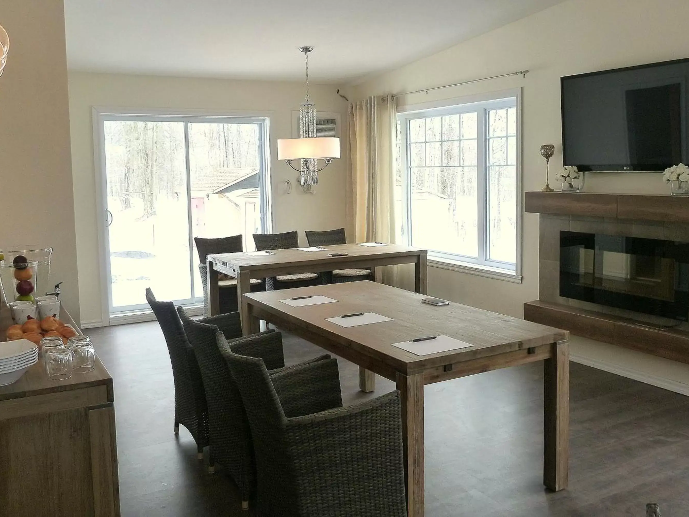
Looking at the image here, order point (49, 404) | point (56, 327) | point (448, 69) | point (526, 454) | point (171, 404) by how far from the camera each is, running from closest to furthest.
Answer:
point (49, 404)
point (56, 327)
point (526, 454)
point (171, 404)
point (448, 69)

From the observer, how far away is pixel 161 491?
311 cm

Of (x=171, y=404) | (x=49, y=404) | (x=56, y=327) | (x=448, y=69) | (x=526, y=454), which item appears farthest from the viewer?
(x=448, y=69)

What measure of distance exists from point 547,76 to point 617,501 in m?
3.41

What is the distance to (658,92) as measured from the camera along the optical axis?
430 cm

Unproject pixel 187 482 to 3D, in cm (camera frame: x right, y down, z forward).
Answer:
(-75, 106, 320)

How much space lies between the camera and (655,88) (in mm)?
4314

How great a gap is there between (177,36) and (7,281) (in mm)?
3027

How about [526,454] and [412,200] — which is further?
[412,200]

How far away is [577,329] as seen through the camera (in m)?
4.83

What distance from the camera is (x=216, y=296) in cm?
588

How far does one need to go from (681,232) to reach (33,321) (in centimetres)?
377

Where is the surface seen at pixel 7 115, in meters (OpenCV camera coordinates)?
(-1.72, -0.73, 3.43)

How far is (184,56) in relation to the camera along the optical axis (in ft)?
19.8

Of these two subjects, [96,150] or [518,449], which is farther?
[96,150]

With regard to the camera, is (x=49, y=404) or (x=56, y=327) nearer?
(x=49, y=404)

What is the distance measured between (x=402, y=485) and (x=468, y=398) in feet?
6.13

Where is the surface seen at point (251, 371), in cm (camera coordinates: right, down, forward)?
(-32, 39, 229)

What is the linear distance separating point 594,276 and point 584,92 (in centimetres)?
133

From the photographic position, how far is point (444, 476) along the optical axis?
3.21 meters

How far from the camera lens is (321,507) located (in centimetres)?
234

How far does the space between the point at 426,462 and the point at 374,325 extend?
30.7 inches

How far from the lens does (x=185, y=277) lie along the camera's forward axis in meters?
7.16
